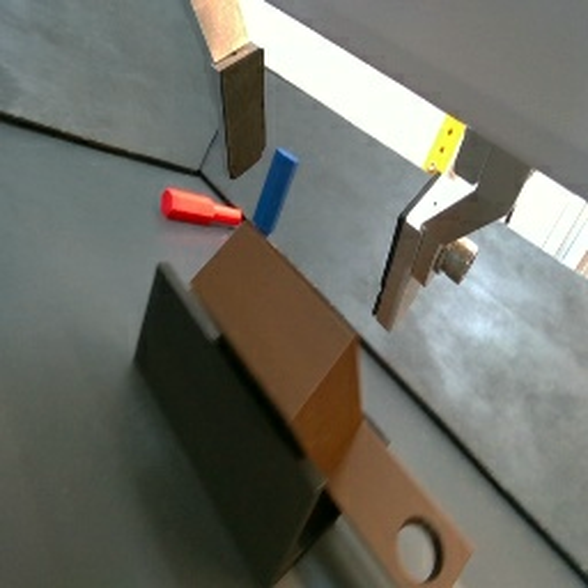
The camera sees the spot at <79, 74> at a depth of 393 millimetres.
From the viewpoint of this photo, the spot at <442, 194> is 100 millimetres away.
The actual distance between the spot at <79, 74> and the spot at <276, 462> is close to 410 millimetres.
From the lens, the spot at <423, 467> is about 272 millimetres away.
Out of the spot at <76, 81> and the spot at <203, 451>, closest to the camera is the spot at <203, 451>.
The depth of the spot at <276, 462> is 142 millimetres.
